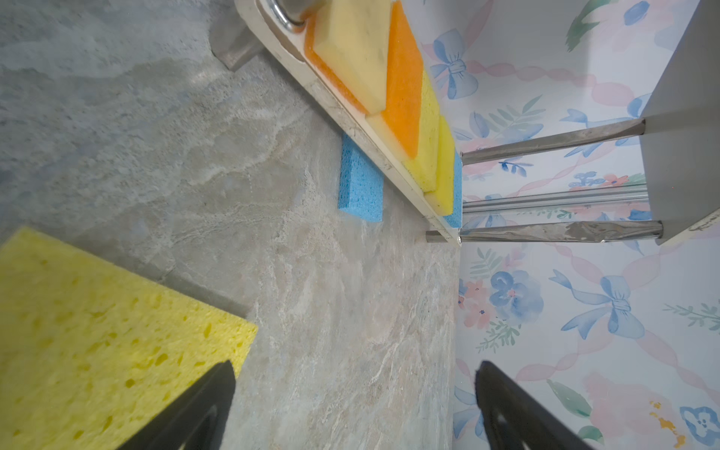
Distance from the jaw tips to the end blue sponge @ (x=361, y=175) along the approach axis?
(A) 12.3 cm
(B) 43.4 cm
(C) 23.1 cm
(C) 23.1 cm
Is 60 cm more than the distance from the fingertips to the yellow sponge @ (x=441, y=197)?
(A) Yes
(B) No
(A) Yes
what's the side-to-side gap from the fingers to the end blue sponge @ (x=361, y=175)
Right by 1.2 cm.
